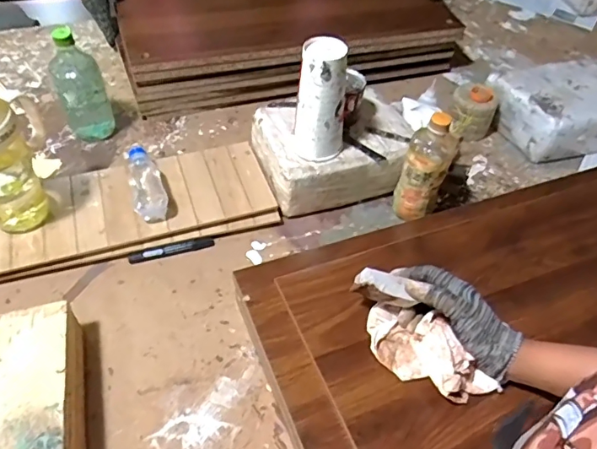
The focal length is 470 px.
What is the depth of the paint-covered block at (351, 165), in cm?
83.8
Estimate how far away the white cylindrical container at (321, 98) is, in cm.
71.6
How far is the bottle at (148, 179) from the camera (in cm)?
76.2
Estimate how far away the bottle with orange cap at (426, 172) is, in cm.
74.9
